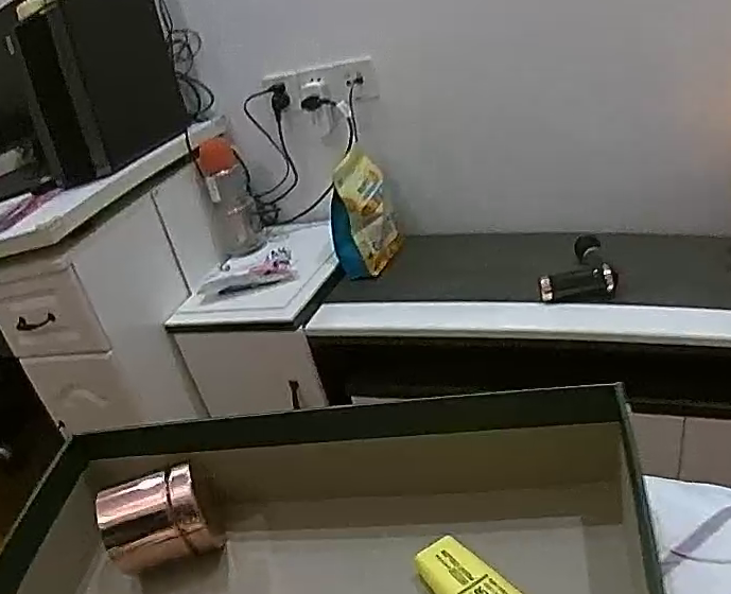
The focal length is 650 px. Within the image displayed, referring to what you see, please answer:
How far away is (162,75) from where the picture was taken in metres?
1.268

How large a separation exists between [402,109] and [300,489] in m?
1.061

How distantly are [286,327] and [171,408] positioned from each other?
31.6 cm

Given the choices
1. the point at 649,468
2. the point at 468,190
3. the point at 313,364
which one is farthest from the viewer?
the point at 468,190

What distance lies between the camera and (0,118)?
4.634 feet

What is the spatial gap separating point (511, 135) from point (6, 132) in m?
1.184

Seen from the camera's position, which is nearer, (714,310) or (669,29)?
(714,310)

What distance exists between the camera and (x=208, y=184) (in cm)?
132.6

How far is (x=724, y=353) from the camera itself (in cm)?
83.8

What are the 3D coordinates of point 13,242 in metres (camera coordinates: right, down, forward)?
(-0.611, -0.122, 1.026)

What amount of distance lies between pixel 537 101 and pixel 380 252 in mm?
411

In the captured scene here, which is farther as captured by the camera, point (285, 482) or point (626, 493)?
point (285, 482)

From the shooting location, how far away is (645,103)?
1.067 meters

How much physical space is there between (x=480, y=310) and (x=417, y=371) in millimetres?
158

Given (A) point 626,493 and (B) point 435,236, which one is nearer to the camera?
(A) point 626,493

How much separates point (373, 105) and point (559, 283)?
21.01 inches

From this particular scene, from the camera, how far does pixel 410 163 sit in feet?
4.270

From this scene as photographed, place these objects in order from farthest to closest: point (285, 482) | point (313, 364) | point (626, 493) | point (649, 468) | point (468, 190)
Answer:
point (468, 190), point (313, 364), point (649, 468), point (285, 482), point (626, 493)

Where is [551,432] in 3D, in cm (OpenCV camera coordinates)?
(7.8, 5.6, 26.3)

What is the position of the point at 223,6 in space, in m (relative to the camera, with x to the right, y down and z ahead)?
(-0.306, -0.620, 1.267)

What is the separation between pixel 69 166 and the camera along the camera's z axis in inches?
45.97

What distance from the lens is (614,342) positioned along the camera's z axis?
90.5 centimetres

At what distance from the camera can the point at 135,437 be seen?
31.0 cm
